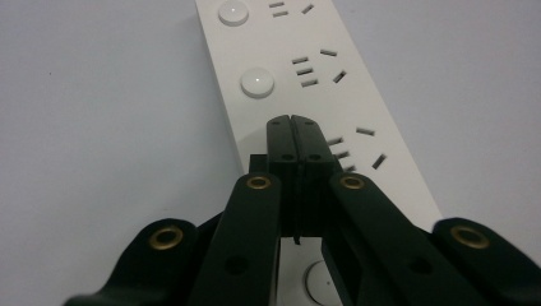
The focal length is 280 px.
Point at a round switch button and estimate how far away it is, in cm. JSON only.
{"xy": [237, 17], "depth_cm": 13.6}
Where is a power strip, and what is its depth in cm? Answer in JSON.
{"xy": [291, 72], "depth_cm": 12.7}
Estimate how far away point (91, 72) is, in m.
0.158
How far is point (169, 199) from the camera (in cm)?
13.3
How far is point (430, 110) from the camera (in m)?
0.157
